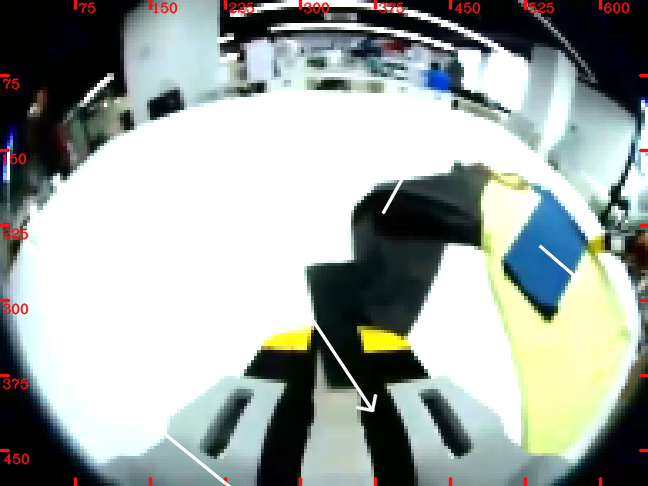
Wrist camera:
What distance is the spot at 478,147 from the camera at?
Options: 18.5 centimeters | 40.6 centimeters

40.6 centimeters

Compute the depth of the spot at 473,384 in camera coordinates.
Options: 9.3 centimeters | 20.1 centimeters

9.3 centimeters

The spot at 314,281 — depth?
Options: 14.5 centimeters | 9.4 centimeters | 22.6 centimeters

14.5 centimeters

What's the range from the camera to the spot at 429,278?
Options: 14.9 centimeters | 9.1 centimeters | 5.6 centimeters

14.9 centimeters

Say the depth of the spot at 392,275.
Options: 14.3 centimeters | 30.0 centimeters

14.3 centimeters

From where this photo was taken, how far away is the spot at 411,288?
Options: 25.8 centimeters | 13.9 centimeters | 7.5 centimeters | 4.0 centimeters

13.9 centimeters

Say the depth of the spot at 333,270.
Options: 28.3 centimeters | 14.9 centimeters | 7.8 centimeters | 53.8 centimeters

14.9 centimeters

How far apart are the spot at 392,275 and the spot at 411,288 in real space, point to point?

1.6 centimeters

